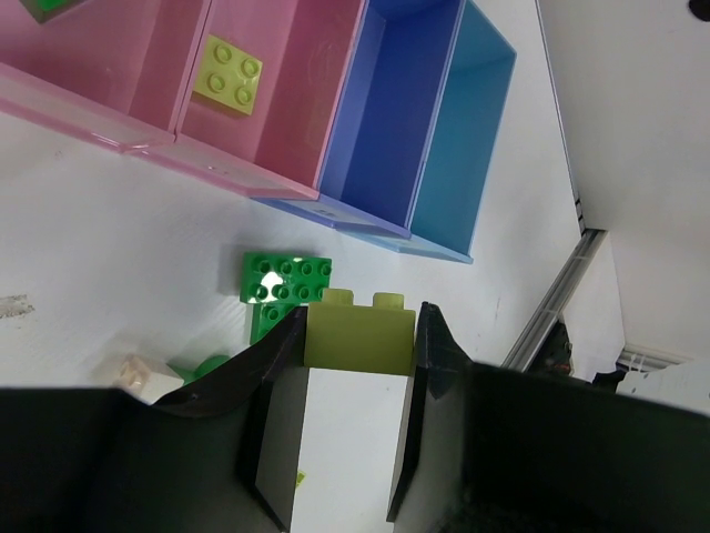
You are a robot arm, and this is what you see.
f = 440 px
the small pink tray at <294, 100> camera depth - 0.255 metres
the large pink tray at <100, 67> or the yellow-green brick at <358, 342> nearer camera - The yellow-green brick
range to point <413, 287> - 0.398 metres
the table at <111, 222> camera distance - 0.227 metres
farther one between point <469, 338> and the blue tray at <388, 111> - Point <469, 338>
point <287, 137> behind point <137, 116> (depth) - 0.041 metres
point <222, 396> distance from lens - 0.077 metres
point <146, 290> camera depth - 0.243 metres
